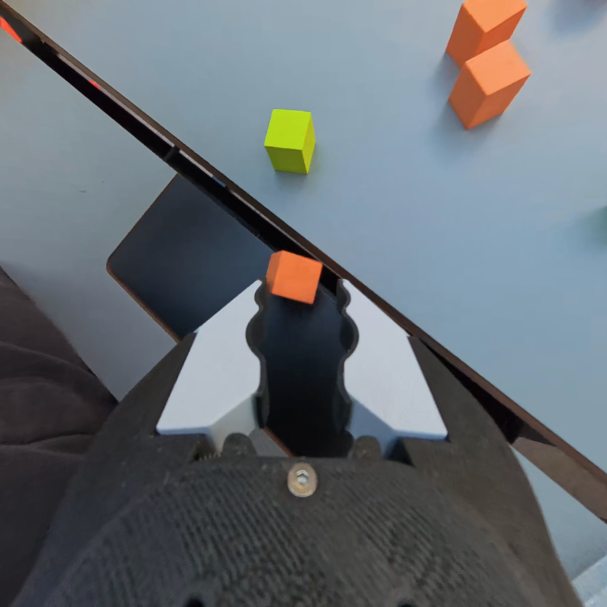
closer to camera: the spot at (x=431, y=160) or the spot at (x=15, y=173)? Reply in plain English. Closer: the spot at (x=431, y=160)
closer to camera: the spot at (x=326, y=79) or the spot at (x=245, y=362)? Reply in plain English. Closer: the spot at (x=245, y=362)
closer to camera: the spot at (x=568, y=547) or the spot at (x=504, y=122)? Reply in plain English. Closer: the spot at (x=568, y=547)
Let me know the depth of the spot at (x=473, y=240). Reply in plain English. Depth: 160 millimetres.
Roughly how far is the spot at (x=431, y=160) from the spot at (x=326, y=79) in the actual scene? Reply in plain English. Straight line: 99 millimetres.
